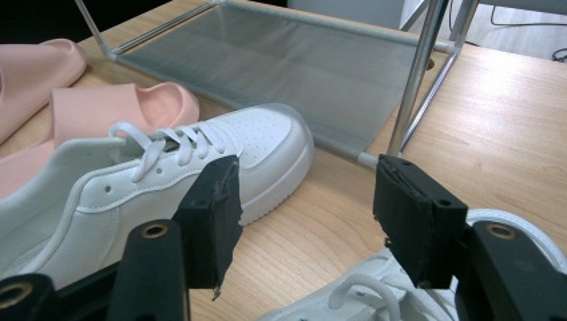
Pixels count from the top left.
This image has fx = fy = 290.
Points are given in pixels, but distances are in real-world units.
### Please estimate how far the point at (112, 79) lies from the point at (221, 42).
~17.8 cm

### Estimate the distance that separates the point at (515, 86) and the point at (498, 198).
~18.6 cm

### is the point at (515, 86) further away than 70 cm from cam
No

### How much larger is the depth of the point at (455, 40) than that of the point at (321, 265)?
~17.7 cm

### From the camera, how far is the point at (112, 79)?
~43.9 cm

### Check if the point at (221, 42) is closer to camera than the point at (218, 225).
No

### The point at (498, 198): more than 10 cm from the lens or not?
Yes

